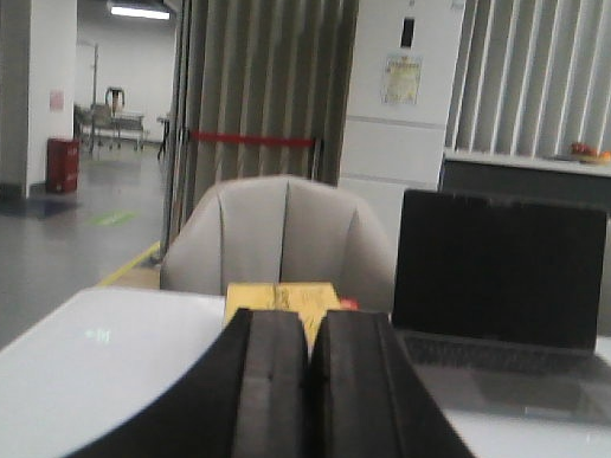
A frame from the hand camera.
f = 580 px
distance from camera to the spot at (499,368) ... 30 inches.
straight-line distance the spot at (192,250) to the spot at (323,415) ... 43 inches.
more distant: the spot at (277,258) or the spot at (323,415) ... The spot at (277,258).
